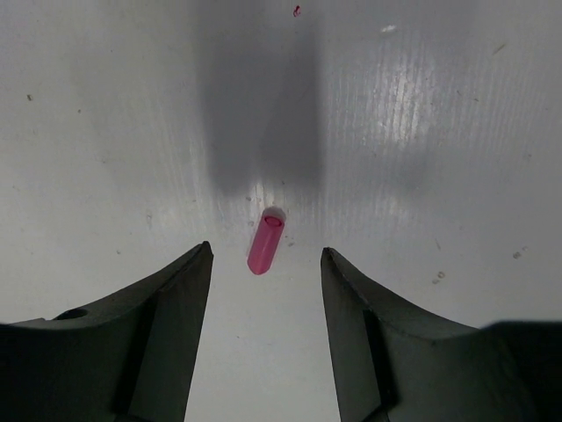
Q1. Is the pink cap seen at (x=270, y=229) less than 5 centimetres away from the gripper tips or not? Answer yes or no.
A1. yes

